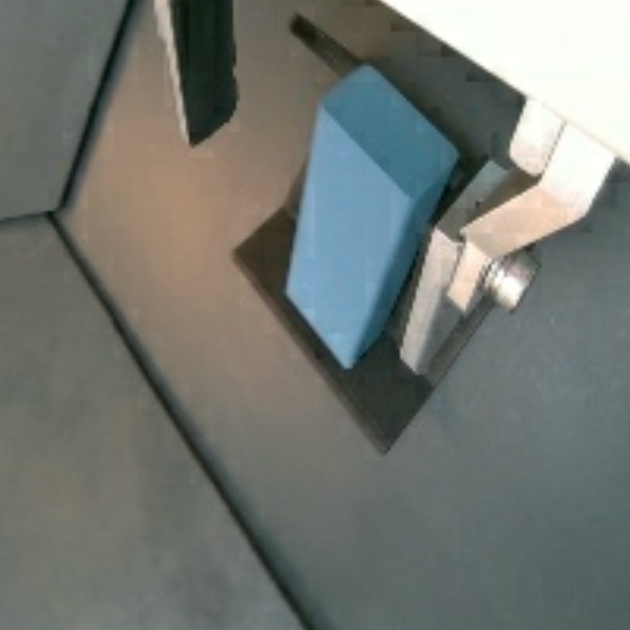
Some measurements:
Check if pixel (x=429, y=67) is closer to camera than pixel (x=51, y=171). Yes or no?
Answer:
yes
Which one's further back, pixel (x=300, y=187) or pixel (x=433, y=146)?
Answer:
pixel (x=300, y=187)
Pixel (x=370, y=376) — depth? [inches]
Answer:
10.4
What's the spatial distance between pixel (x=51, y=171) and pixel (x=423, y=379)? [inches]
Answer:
12.4
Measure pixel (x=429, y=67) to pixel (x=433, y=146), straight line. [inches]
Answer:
3.3
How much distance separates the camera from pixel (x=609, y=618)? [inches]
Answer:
9.7
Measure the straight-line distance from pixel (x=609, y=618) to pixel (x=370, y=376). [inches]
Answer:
5.6
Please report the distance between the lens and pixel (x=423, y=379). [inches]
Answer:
10.6
